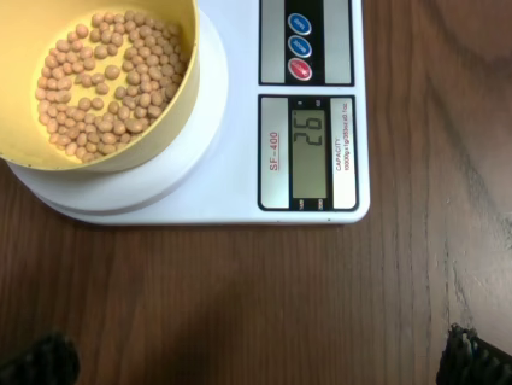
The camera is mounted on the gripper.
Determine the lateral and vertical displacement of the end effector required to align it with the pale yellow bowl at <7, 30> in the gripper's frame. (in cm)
Move the gripper 13.0 cm left and 7.1 cm up.
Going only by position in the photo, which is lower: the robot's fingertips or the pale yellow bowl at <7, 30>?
In the photo, the robot's fingertips appear lower than the pale yellow bowl at <7, 30>.
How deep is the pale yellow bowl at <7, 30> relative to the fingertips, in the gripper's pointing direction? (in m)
0.150 m.
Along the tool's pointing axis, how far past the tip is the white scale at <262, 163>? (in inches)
5.5 in or so.
